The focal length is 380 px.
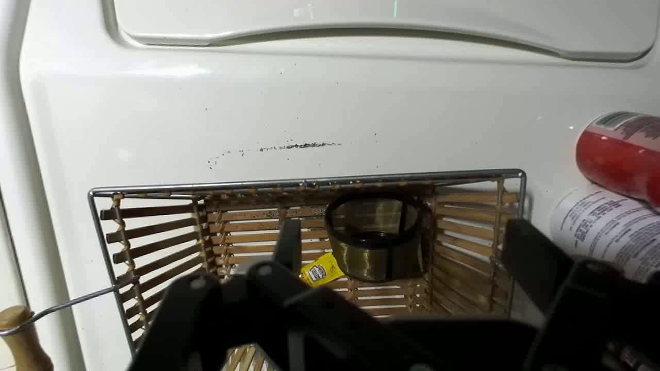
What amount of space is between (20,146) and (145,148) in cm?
9.4

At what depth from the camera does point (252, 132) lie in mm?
311

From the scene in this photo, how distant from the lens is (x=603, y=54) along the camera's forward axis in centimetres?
31.0

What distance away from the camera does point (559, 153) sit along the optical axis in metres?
0.322

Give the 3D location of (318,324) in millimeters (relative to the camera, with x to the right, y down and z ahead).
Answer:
(-3, 31, 86)

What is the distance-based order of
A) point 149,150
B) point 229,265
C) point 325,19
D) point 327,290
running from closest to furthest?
point 327,290, point 325,19, point 149,150, point 229,265

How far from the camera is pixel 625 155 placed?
26.8 cm

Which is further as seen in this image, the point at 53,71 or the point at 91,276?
the point at 91,276

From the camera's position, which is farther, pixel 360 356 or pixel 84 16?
pixel 84 16

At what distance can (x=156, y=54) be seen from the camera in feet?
0.959

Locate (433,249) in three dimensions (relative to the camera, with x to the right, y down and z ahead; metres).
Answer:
(0.090, 0.055, 0.340)

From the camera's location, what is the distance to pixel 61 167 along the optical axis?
319 mm

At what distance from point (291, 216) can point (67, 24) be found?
8.88 inches

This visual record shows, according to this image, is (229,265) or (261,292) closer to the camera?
(261,292)

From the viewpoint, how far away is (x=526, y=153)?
0.322m

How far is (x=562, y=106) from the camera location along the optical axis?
12.30 inches

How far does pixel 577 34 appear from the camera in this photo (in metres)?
0.294

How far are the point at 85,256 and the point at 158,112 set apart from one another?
15.7 cm

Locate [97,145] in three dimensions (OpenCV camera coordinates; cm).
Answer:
(-19.4, -3.6, 31.2)

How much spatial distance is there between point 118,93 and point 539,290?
31.4cm

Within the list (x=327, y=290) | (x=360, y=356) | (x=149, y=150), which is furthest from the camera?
(x=149, y=150)

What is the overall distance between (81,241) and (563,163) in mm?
431
